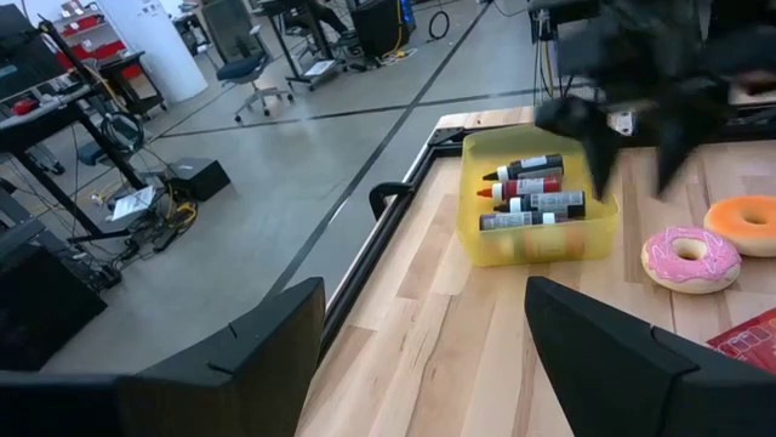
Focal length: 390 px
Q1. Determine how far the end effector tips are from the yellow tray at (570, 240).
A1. 40.3 centimeters

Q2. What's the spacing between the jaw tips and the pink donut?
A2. 43.1 centimeters

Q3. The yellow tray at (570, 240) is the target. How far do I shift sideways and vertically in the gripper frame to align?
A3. right 19.9 centimeters, down 12.2 centimeters

